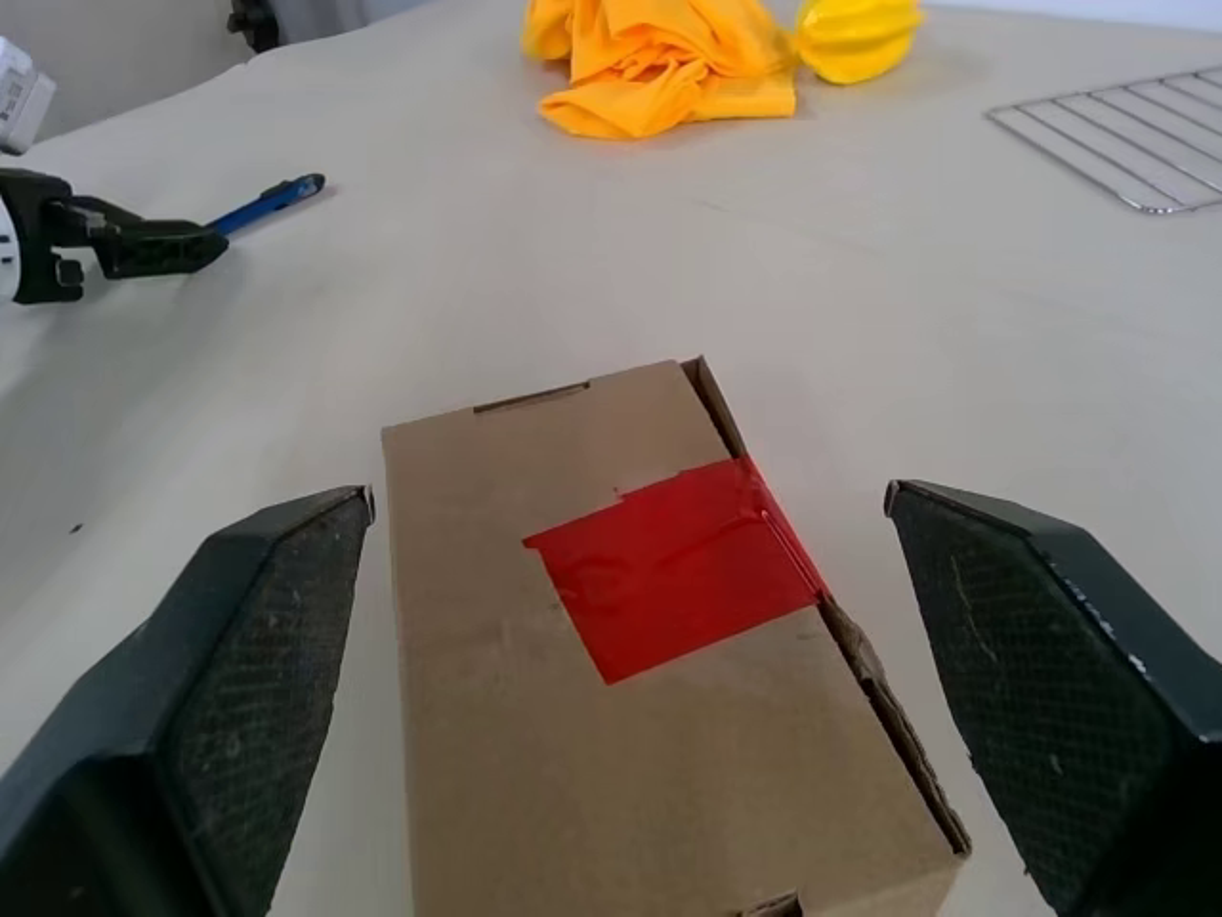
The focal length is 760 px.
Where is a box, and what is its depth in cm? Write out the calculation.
Pixel: (650, 629)
Edges: (402, 665), (859, 634)
Size in pixels = sqrt((859 - 402)^2 + (665 - 634)^2) = 458 px
Actual size ≈ 9.1 cm
Depth = focal length * actual size / size in pixels = 760 * 9.1 / 458 = 15.1 cm
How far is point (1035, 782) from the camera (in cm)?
7.0
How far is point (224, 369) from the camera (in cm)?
34.6
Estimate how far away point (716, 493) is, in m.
0.181
